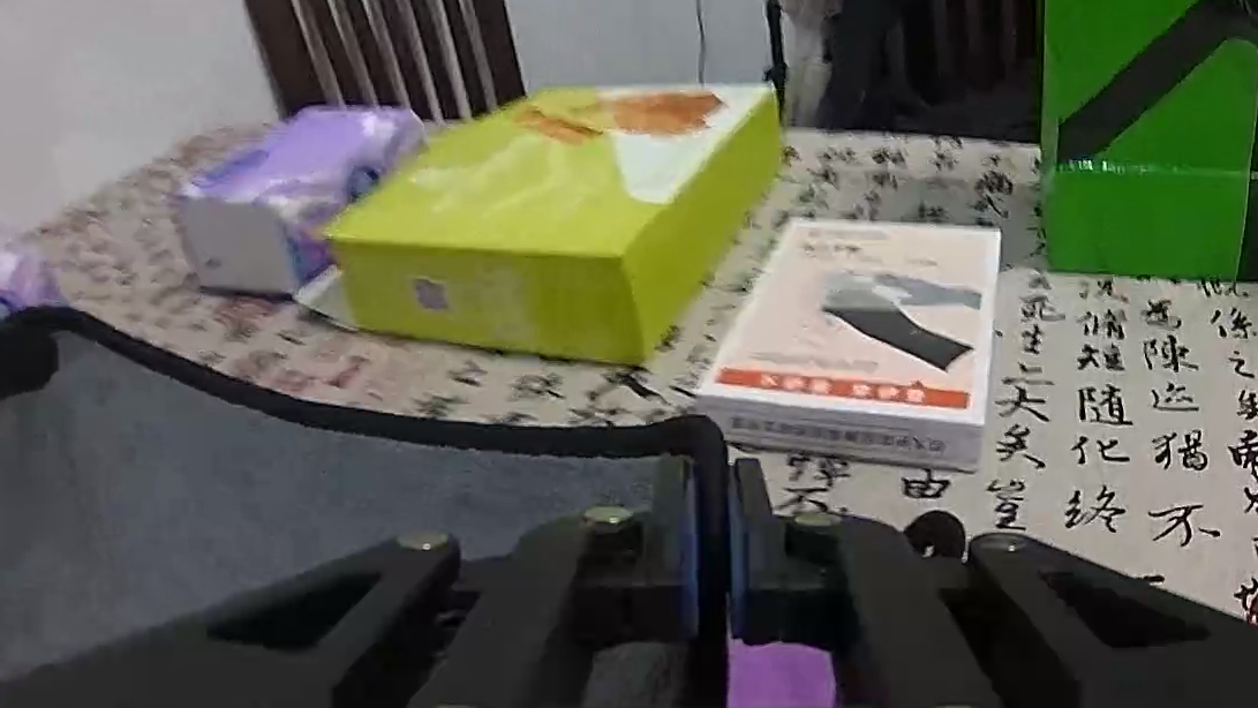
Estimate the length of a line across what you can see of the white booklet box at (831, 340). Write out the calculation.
Real size ≈ 9.5 cm
Endpoints: (725, 333), (994, 351)
Size in pixels = √((994 - 725)² + (351 - 333)²) = 270 px
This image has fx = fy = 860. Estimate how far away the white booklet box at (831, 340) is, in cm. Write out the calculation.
Depth = focal length · real size / size in pixels = 860 · 9.5 / 270 = 30.3 cm
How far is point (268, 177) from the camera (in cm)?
40.8
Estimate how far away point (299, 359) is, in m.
0.36
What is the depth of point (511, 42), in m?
1.17
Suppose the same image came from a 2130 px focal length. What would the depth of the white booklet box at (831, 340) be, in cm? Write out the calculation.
Depth = focal length · real size / size in pixels = 2130 · 9.5 / 270 = 74.9 cm
